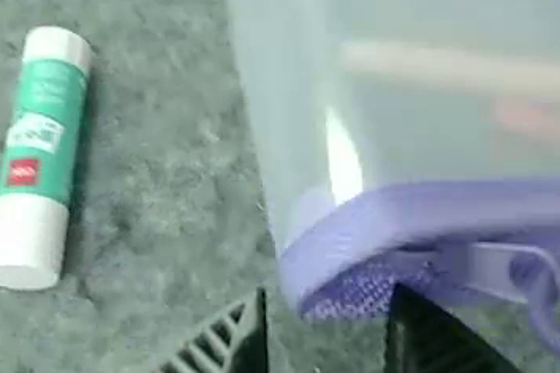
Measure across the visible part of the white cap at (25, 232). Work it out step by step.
Real size ≈ 2.7 cm
Endpoints: (18, 290), (31, 194)
Size in the image = sqrt((31 - 18)^2 + (290 - 194)^2) = 97 px
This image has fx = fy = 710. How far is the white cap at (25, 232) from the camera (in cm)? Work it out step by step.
Distance = focal length * real size / size in the image = 710 * 2.7 / 97 = 19.8 cm
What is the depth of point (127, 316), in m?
0.196
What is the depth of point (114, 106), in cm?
23.0
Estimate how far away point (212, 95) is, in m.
0.229
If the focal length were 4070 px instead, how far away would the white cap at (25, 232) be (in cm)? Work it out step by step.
Distance = focal length * real size / size in the image = 4070 * 2.7 / 97 = 113.3 cm
